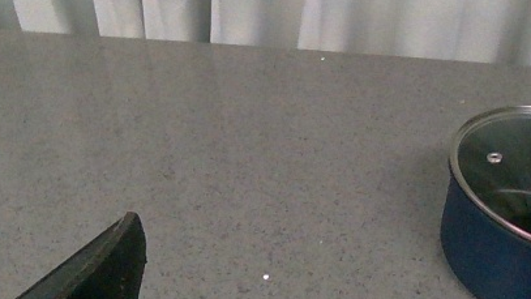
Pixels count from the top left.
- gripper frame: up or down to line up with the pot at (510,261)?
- Down
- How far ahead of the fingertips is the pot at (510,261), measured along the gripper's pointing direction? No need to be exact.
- 17 centimetres
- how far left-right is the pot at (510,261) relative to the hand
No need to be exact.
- Right 13 centimetres
